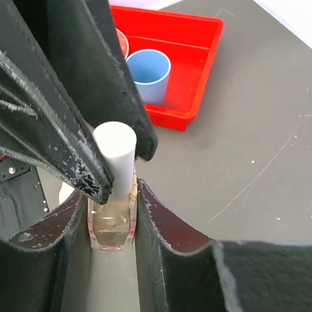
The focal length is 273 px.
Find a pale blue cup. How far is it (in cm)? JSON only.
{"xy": [148, 73], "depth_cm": 55.5}
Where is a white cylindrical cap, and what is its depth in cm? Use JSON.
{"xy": [116, 152], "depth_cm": 8.8}
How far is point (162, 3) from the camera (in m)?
0.86
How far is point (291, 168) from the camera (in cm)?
51.3
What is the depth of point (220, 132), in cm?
56.7
